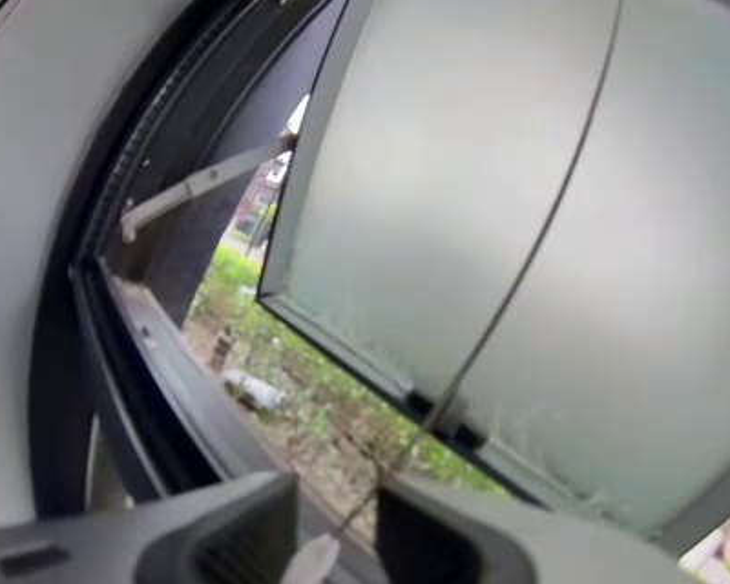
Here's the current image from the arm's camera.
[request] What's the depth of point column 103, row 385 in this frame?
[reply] 132 mm.
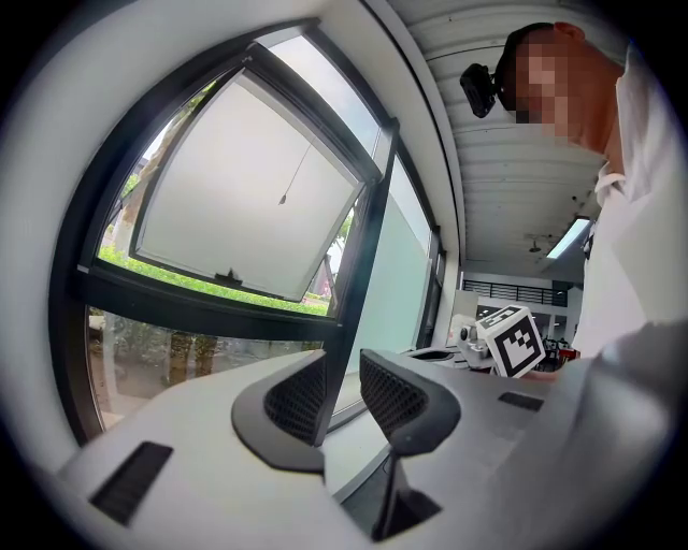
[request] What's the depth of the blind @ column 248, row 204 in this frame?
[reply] 571 mm.
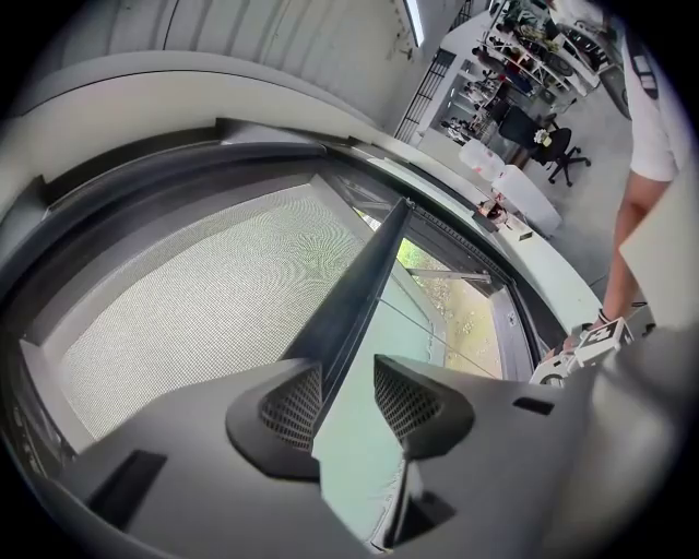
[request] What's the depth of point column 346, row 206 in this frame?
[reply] 526 mm.
